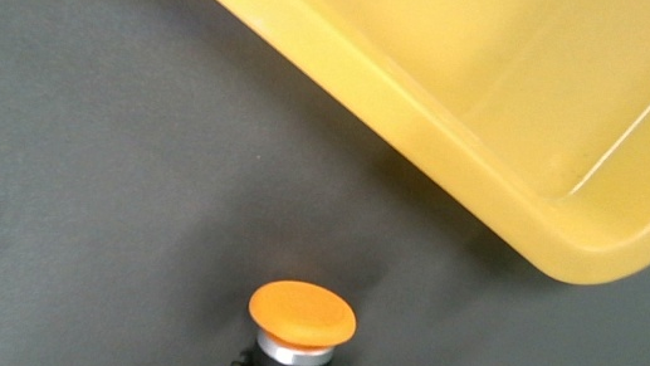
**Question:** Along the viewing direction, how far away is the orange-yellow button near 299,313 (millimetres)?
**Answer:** About 161 mm.

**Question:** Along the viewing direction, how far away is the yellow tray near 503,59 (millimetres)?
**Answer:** About 173 mm.

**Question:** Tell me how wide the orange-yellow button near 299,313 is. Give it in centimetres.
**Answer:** About 3.6 cm.

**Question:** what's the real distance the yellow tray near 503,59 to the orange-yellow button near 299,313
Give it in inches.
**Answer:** About 4.6 in.

